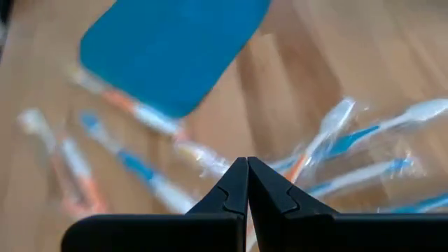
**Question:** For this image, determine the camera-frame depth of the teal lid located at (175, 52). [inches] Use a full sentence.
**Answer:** The teal lid located at (175, 52) is at a depth of 9.8 inches.

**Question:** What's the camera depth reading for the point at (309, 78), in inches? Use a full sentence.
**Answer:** The estimated depth of the point at (309, 78) from the camera is 8.2 inches.

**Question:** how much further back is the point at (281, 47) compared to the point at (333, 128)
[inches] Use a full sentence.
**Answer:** The point at (281, 47) is farther from the camera than the point at (333, 128) by 1.4 inches.

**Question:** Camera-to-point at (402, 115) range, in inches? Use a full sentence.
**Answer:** Measured from the camera, the point at (402, 115) is 7.1 inches away.

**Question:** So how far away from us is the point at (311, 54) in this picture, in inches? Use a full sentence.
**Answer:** The camera sees the point at (311, 54) at a depth of 8.5 inches.

